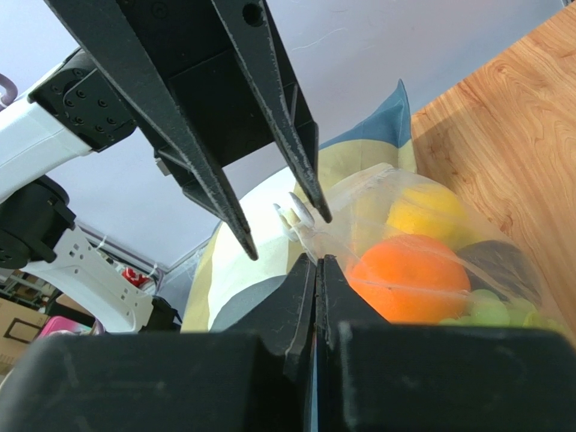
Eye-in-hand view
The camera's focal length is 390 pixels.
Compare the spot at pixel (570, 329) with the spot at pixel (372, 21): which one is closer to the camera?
spot at pixel (570, 329)

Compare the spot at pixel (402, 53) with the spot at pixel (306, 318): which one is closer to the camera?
spot at pixel (306, 318)

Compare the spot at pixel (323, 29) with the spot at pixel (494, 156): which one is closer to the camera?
spot at pixel (494, 156)

